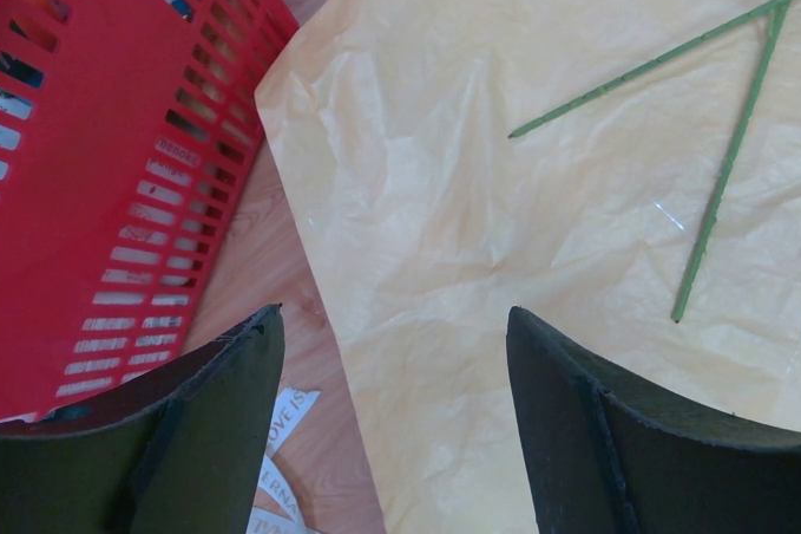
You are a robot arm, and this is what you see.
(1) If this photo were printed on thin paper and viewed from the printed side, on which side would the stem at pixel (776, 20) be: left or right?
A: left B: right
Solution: B
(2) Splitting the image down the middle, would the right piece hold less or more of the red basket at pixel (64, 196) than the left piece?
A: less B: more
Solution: A
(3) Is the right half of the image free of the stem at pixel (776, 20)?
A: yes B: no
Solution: B
